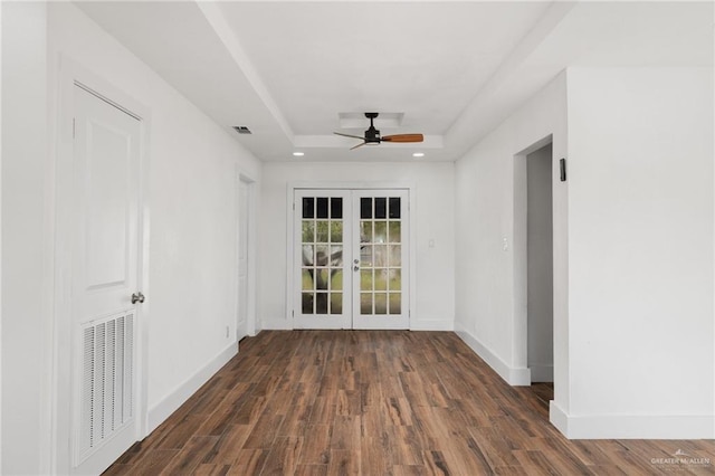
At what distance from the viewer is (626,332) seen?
2818 mm

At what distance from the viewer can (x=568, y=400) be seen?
2.84 metres

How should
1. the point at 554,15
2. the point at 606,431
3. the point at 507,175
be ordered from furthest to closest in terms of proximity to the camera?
the point at 507,175 > the point at 606,431 > the point at 554,15

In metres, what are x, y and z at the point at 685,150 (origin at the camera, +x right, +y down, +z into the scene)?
(2.14, -0.57, 2.81)

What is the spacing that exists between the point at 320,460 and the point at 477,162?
371 cm

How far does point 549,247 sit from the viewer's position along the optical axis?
13.5ft

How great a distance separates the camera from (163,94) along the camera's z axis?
9.96ft

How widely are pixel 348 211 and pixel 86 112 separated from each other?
424 cm

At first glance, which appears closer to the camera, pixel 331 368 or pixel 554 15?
pixel 554 15

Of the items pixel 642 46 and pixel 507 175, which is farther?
pixel 507 175

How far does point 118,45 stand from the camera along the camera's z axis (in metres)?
2.46

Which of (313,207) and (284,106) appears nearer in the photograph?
(284,106)

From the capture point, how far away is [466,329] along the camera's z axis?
5.50 m

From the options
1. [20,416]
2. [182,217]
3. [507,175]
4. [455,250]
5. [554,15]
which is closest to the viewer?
[20,416]

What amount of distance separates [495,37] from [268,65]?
159 cm

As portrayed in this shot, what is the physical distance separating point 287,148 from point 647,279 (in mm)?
3933

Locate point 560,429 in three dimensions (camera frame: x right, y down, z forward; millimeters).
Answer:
(1365, 1290, 2893)

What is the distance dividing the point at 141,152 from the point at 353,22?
1.53m

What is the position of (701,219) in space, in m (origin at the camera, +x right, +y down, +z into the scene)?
(2.24, -0.12, 2.80)

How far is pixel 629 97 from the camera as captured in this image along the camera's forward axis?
2840 millimetres

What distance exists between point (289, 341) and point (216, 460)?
302 cm

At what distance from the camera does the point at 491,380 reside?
3961 millimetres

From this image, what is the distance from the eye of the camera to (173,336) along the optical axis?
3.21m
